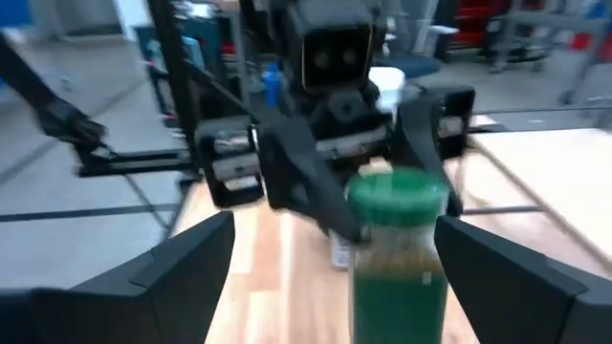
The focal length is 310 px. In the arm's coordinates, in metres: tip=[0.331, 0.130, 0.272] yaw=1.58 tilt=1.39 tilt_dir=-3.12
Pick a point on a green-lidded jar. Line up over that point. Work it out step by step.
Green-lidded jar: pixel (398, 199)
Where the gripper would land: below the picture
Gap right in the picture ≈ 0.027 m
Gap up in the picture ≈ 0.021 m
Picture right, in the arm's axes = (cos(yaw), sin(yaw)) = (cos(1.58), sin(1.58)) = (-0.009, 1.000)
Picture up, in the arm's axes = (-sin(yaw), cos(yaw)) = (-1.000, -0.009)
Move = gap right × picture right + gap up × picture up = 0.027 × (-0.009, 1.000) + 0.021 × (-1.000, -0.009) = (-0.021, 0.027) m
Goal = tip + move = (0.331, 0.130) + (-0.021, 0.027) = (0.310, 0.157) m
Length of the move = √((-0.021)² + 0.027²) = 0.034 m
Lined up before the move (within 0.02 m)? 0.034 ≥ 0.02, so no
